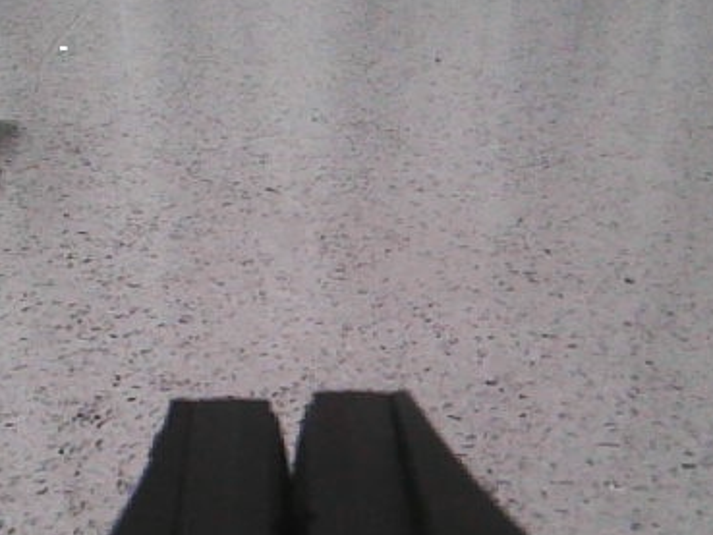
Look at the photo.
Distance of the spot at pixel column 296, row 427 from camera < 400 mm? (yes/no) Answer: yes
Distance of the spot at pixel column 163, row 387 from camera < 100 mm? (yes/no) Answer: no
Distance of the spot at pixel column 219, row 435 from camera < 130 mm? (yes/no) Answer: yes
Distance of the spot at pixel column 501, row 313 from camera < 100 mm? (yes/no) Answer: no
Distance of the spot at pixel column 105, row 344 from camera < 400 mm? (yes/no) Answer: yes
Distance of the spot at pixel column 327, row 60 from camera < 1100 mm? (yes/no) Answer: yes
